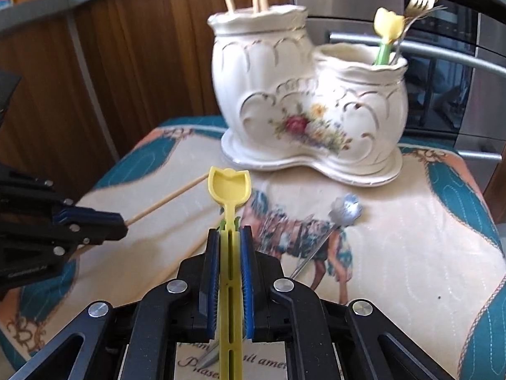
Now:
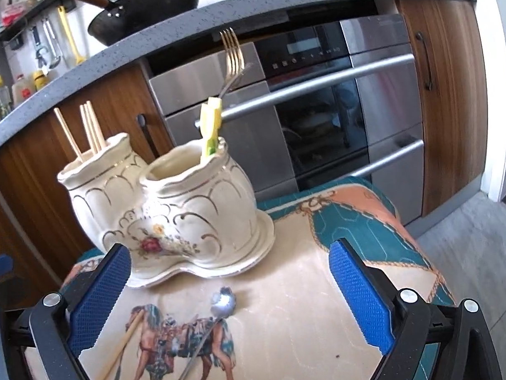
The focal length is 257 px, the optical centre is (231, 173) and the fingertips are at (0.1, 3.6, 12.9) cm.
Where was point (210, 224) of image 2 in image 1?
[377, 125]
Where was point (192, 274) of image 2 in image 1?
[317, 171]
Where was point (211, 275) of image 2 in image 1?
[340, 178]
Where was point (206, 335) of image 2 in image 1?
[323, 238]
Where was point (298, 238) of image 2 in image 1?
[415, 178]
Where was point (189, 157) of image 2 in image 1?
[356, 57]
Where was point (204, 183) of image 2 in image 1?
[387, 85]
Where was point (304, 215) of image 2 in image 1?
[420, 161]
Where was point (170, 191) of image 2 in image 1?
[354, 76]
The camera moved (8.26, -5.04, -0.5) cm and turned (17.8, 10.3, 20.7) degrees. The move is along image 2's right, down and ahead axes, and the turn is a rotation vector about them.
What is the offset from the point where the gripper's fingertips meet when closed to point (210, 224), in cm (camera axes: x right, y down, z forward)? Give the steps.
In image 1: (377, 125)
Lens distortion: too large to triangulate
Depth ≈ 19.3 cm
Right of the camera = (x - centre x) · depth / focal length = (210 - 231) · 19.3 / 257 = -1.6 cm
Down from the camera = (y - centre y) · depth / focal length = (224 - 173) · 19.3 / 257 = 3.8 cm
Offset = (right, down, depth) - fingertips = (-1.6, 3.8, 19.3) - (0.1, 3.6, 12.9) = (-1.7, 0.2, 6.4) cm
If I closed now, would that point be between the fingertips? no
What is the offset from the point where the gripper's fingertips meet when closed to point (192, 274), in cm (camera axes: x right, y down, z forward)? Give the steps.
In image 1: (317, 171)
Lens distortion: small
Without the rotation = (317, 171) rotated by (-17.8, -10.3, -20.7) degrees = (279, 228)
Parallax in x = 279 - 192 = 87 px
Pixels from centre = 279 - 231 = 48 px
Depth = (focal length · move right - pixels from centre · move ahead) / parallax = (257 · 8.26 - 48 · (-0.5)) / 87 = (2122.82 - (-24)) / 87 = 2146.82 / 87 = 24.7 cm
Right of the camera ≈ -4.0 cm
Down from the camera ≈ 10.3 cm
Offset = (right, down, depth) - fingertips = (-4.0, 10.3, 24.7) - (0.1, 3.6, 12.9) = (-4.1, 6.7, 11.8) cm
If I closed now, would that point be between the fingertips? no
